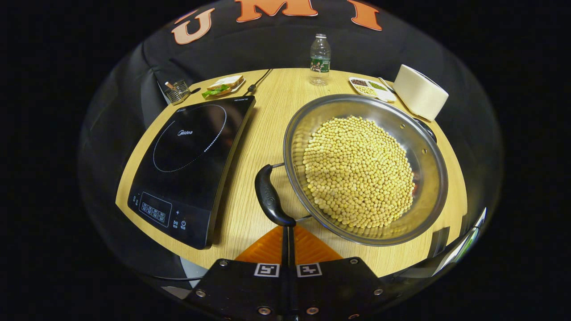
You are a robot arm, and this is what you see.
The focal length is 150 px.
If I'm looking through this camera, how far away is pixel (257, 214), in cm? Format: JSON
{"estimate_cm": 19.2}
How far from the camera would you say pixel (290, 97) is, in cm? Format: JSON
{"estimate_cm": 34.5}
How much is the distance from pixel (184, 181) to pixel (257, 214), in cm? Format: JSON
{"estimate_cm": 12.4}
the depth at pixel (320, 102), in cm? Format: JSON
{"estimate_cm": 21.4}
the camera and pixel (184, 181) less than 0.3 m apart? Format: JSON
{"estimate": true}
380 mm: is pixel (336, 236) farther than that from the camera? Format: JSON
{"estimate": false}
